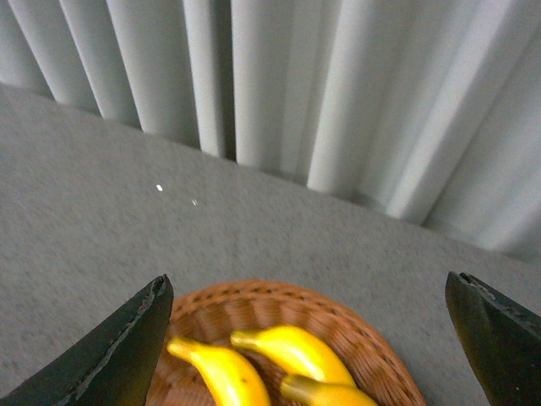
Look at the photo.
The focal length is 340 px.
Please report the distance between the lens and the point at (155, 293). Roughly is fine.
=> 89 millimetres
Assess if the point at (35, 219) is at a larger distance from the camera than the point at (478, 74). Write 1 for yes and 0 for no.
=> 1
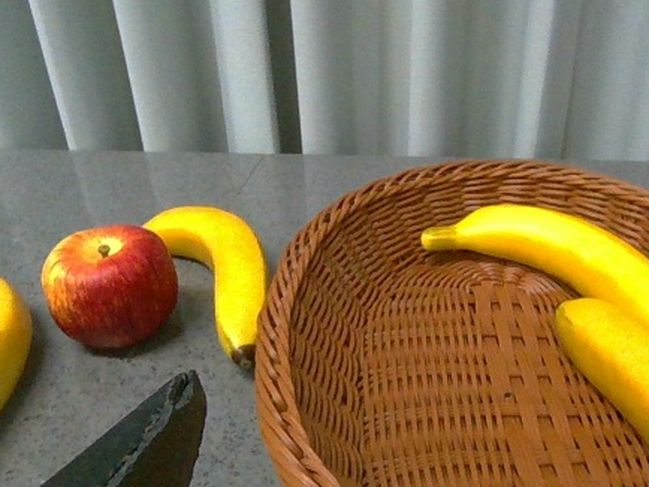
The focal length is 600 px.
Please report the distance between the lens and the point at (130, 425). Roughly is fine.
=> 85 millimetres
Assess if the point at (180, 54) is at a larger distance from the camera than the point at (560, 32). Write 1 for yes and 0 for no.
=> 1
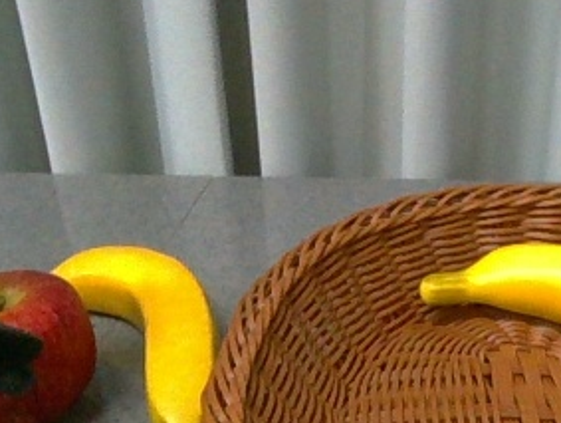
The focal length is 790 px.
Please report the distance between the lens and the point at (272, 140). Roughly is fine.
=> 648 millimetres
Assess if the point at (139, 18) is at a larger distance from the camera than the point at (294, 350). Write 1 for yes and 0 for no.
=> 1
